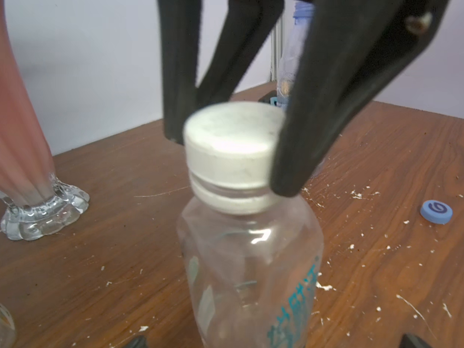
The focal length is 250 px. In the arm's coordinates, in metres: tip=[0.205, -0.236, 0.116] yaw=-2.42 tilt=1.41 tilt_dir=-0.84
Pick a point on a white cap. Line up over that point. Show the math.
White cap: pixel (233, 139)
Where the gripper would land: below the image
Gap right in the image ≈ -0.009 m
Gap up in the image ≈ 0.028 m
Image right, in the arm's axes = (cos(yaw), sin(yaw)) = (cos(-2.42), sin(-2.42)) = (-0.751, -0.661)
Image up, in the arm's axes = (-sin(yaw), cos(yaw)) = (0.661, -0.751)
Move = gap right × image right + gap up × image up = -0.009 × (-0.751, -0.661) + 0.028 × (0.661, -0.751) = (0.025, -0.015) m
New position = tip + move = (0.205, -0.236) + (0.025, -0.015) = (0.230, -0.251) m
Distance to move = √(0.025² + (-0.015)²) = 0.029 m
Already lined up (within 0.02 m)? 0.029 ≥ 0.02, so no
